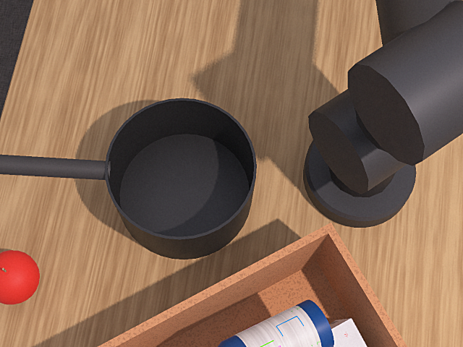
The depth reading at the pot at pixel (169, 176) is 99.6 cm.
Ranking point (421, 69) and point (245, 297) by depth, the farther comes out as point (245, 297).
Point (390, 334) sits 81.3 cm from the camera.
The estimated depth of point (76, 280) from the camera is 95.3 cm.
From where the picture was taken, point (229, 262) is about 96.2 cm away.
